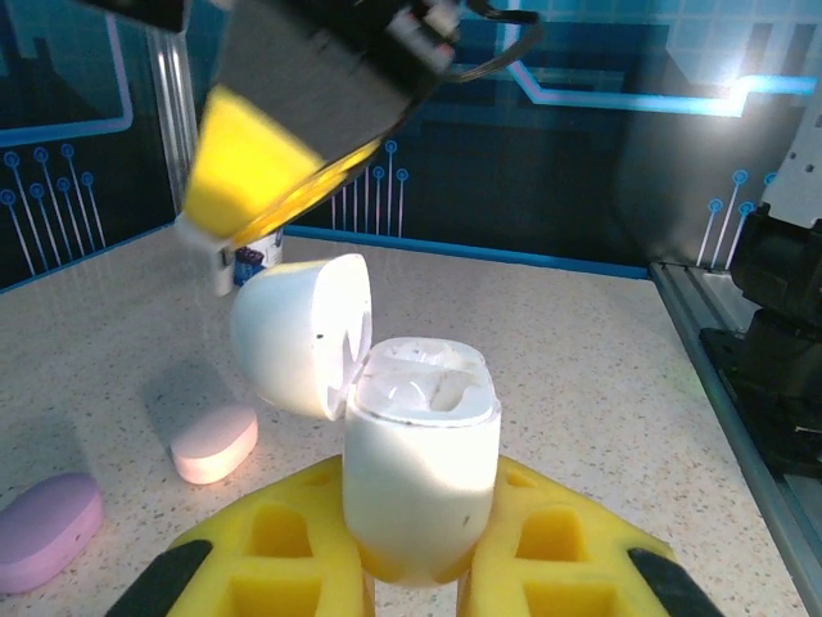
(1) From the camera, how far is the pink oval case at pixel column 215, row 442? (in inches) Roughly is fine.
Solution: 12
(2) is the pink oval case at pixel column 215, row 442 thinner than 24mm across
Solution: No.
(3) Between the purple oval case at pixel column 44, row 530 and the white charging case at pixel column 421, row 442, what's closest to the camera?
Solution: white charging case
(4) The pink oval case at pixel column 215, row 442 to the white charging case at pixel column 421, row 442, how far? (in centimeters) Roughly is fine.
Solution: 28
